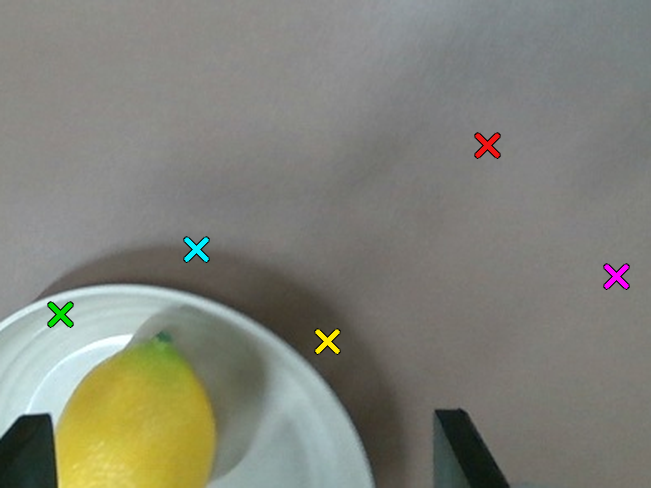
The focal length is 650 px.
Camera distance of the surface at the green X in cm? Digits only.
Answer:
27.3
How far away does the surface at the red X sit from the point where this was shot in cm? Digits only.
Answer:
25.9
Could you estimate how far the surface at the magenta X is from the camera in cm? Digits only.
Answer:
26.7
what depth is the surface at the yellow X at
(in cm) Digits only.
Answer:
28.6
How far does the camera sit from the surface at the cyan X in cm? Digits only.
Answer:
28.1
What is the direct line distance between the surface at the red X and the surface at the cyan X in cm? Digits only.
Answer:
13.0
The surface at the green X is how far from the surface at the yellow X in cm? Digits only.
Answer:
11.6
